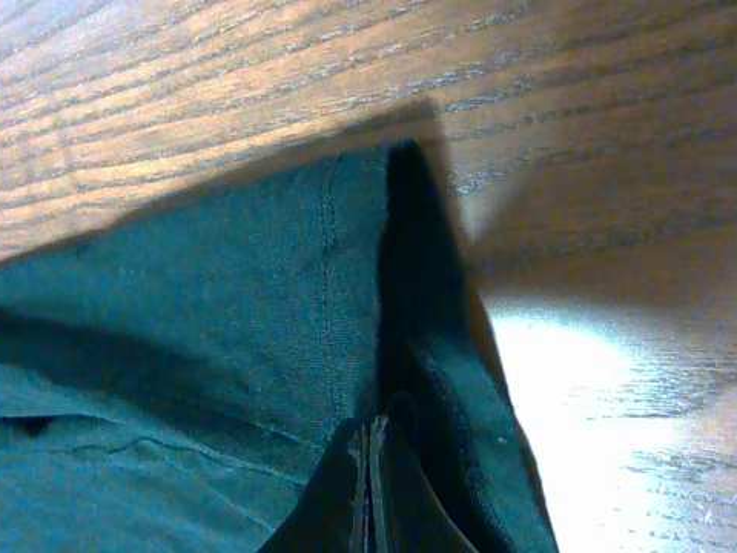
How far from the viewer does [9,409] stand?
19.7 cm

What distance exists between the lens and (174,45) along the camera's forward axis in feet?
0.413

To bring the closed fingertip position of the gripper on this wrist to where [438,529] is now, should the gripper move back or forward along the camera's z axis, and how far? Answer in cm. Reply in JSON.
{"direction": "back", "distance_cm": 3.8}

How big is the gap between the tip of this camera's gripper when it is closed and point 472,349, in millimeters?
36

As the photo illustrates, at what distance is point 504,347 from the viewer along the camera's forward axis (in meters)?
0.113

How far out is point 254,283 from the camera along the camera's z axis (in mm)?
133

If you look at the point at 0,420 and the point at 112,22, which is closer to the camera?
the point at 112,22

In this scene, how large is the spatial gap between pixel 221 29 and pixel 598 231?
0.097m

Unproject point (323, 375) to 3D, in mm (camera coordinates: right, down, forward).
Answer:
(-12, 26, 130)

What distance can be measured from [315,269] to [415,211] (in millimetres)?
29

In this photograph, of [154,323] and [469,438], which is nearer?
[469,438]

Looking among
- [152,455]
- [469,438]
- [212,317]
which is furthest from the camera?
[152,455]

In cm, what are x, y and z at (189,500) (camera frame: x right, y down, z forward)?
(-6.3, 7.9, 17.5)

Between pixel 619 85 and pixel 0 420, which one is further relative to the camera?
pixel 0 420

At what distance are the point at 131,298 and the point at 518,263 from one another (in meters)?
0.118

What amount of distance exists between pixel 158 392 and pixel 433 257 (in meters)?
0.103

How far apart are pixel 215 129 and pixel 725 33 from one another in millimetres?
109

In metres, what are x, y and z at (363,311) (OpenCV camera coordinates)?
(-0.001, 0.008, 0.119)

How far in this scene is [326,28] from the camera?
0.107 m

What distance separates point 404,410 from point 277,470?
0.049 meters

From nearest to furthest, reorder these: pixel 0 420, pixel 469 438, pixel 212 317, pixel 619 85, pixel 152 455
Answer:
pixel 619 85, pixel 469 438, pixel 212 317, pixel 152 455, pixel 0 420

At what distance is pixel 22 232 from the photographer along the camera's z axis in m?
0.180

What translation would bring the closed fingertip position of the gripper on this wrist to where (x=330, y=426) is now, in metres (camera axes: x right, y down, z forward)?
(-0.010, 0.006, 0.039)

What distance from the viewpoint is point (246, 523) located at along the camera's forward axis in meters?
0.167

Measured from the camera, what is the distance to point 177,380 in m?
0.156

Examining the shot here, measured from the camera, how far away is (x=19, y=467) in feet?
0.710

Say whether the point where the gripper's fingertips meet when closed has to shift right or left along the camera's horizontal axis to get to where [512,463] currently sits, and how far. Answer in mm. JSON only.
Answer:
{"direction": "right", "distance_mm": 35}
